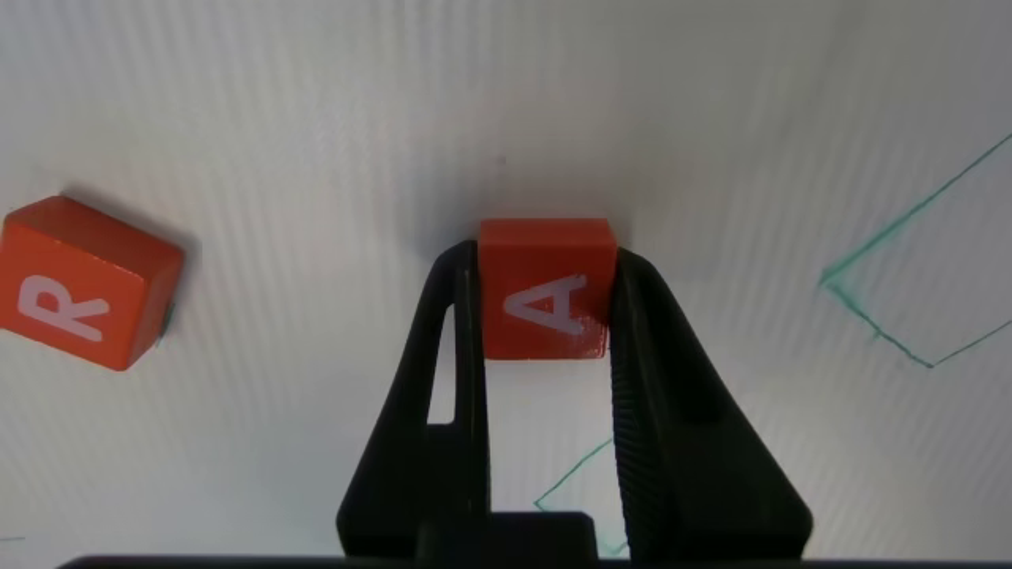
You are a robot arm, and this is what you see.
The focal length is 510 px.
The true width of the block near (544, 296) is 27 millimeters.
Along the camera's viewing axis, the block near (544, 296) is 109 millimeters out.
